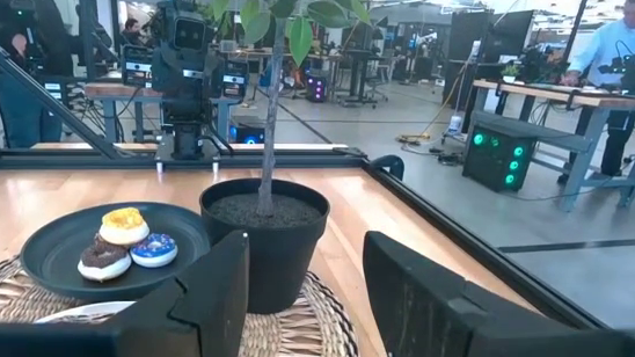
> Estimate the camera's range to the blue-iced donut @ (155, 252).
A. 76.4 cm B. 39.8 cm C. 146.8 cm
B.
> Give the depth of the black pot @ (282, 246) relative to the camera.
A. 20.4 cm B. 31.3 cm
B.
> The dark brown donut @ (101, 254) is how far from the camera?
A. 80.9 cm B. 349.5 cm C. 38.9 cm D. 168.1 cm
C.
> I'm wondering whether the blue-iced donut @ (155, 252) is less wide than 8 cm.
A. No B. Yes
B.
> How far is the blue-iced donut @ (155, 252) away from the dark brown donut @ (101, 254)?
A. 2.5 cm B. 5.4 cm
B.
